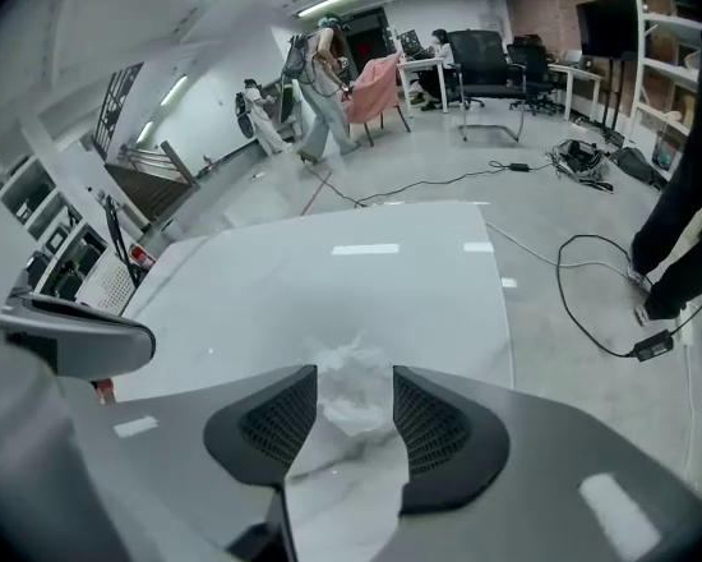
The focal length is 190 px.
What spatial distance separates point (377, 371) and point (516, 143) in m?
1.97

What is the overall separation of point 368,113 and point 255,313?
2.09 meters

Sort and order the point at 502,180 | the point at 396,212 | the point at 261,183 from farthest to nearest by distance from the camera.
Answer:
the point at 261,183, the point at 502,180, the point at 396,212

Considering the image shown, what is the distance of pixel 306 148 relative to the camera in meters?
1.67

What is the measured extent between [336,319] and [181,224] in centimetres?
311.7

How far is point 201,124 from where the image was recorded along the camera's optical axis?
3221 millimetres

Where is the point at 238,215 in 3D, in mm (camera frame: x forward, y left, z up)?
(1703, 1126, 644)

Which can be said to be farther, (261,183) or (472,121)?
(261,183)

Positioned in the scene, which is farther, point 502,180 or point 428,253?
point 502,180

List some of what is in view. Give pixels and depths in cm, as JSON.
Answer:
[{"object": "tissue", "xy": [354, 405], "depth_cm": 14.3}, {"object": "table", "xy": [328, 271], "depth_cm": 23.7}]

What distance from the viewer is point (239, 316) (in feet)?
0.80

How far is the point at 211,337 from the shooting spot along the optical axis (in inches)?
9.40

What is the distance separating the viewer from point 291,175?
184.7cm

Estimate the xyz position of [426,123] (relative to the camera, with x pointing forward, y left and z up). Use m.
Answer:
(1.760, -0.882, 1.830)

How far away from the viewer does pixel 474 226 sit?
20.5 cm

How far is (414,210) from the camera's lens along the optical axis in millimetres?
254

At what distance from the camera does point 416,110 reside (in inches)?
89.61

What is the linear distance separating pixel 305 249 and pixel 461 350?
23.2 cm
